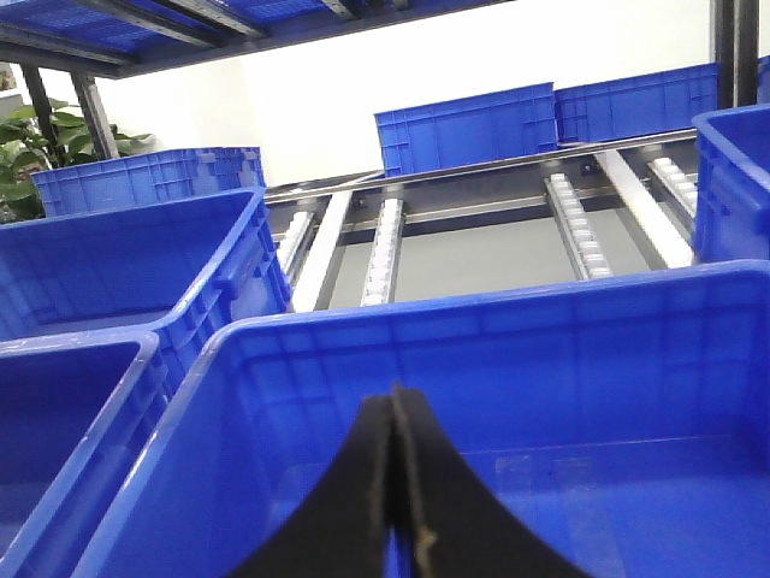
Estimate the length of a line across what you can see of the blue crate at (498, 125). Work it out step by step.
Physical span ≈ 38.7 cm
Opposite edges: (381, 146), (553, 116)
Span in pixels = √((553 − 381)² + (146 − 116)²) = 175 px
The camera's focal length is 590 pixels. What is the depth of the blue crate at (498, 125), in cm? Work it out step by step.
Depth = focal length × physical span / span in pixels = 590 × 38.7 / 175 = 130.5 cm
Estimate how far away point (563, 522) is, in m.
0.44
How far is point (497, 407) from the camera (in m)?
0.48
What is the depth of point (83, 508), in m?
0.34
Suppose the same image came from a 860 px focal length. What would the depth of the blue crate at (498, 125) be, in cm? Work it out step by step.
Depth = focal length × physical span / span in pixels = 860 × 38.7 / 175 = 190.2 cm
